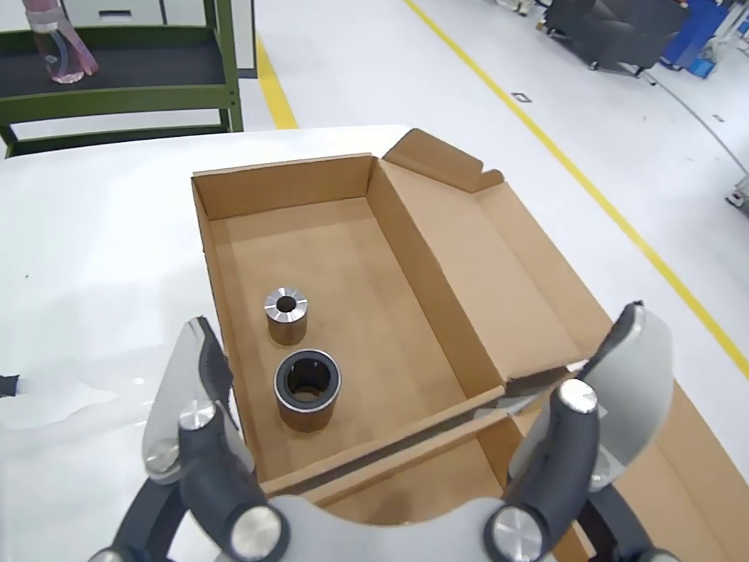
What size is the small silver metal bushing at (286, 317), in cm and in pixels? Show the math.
True size ≈ 5.8 cm
Endpoints: (286, 287), (286, 345)
Size in pixels = 345 - 287 = 58 px
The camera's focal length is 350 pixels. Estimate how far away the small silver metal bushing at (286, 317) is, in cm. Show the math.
Distance = focal length · true size / size in pixels = 350 · 5.8 / 58 = 35.0 cm
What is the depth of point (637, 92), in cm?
256.2
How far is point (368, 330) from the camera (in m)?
0.376
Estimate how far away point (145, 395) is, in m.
0.300
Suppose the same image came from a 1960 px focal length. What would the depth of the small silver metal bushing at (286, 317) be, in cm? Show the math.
Distance = focal length · true size / size in pixels = 1960 · 5.8 / 58 = 196.0 cm
